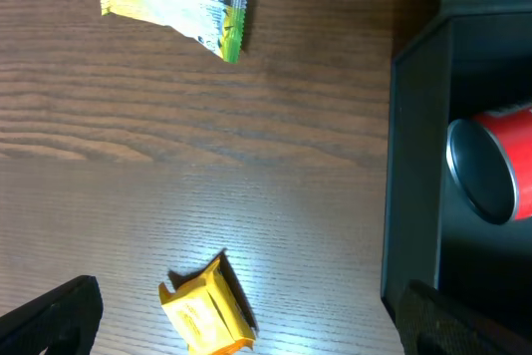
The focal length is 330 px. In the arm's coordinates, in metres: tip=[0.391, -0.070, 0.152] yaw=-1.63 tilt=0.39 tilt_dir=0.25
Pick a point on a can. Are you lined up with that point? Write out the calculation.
Can: at (504, 154)
Spot straight below the gripper: (271, 205)
Gap right in the picture: about 0.124 m
Gap up in the picture: about 0.041 m
Picture right, in the arm's axes = (cos(yaw), sin(yaw)) = (cos(-1.63), sin(-1.63)) = (-0.059, -0.998)
Picture up, in the arm's axes = (-sin(yaw), cos(yaw)) = (0.998, -0.059)
Move = gap right * picture right + gap up * picture up = 0.124 * (-0.059, -0.998) + 0.041 * (0.998, -0.059) = (0.034, -0.126) m
Target = tip + move = (0.391, -0.070) + (0.034, -0.126) = (0.425, -0.196) m
Length of the move = sqrt(0.034^2 + (-0.126)^2) = 0.131 m
Lined up (within 0.02 m)? 0.131 >= 0.02, so no
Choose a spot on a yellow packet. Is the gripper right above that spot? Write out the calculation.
Yellow packet: at (200, 308)
Spot straight below the gripper: (271, 205)
Gap right in the picture: about -0.051 m
Gap up in the picture: about -0.077 m
Picture right, in the arm's axes = (cos(yaw), sin(yaw)) = (cos(-1.63), sin(-1.63)) = (-0.059, -0.998)
Picture up, in the arm's axes = (-sin(yaw), cos(yaw)) = (0.998, -0.059)
Move = gap right * picture right + gap up * picture up = -0.051 * (-0.059, -0.998) + (-0.077) * (0.998, -0.059) = (-0.074, 0.055) m
Target = tip + move = (0.391, -0.070) + (-0.074, 0.055) = (0.317, -0.015) m
Length of the move = sqrt((-0.074)^2 + 0.055^2) = 0.092 m
Lined up (within 0.02 m)? 0.092 >= 0.02, so no
